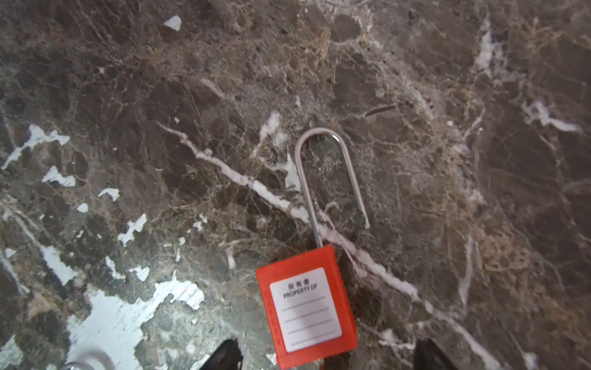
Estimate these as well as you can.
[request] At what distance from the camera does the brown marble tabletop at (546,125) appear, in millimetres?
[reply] Around 131 millimetres
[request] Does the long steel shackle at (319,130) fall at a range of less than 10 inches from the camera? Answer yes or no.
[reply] Yes
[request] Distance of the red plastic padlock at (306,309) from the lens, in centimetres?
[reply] Around 12.4 centimetres
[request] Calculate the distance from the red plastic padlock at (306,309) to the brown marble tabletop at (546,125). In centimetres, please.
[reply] Around 15.4 centimetres
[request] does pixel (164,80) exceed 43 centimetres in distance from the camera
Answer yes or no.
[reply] No
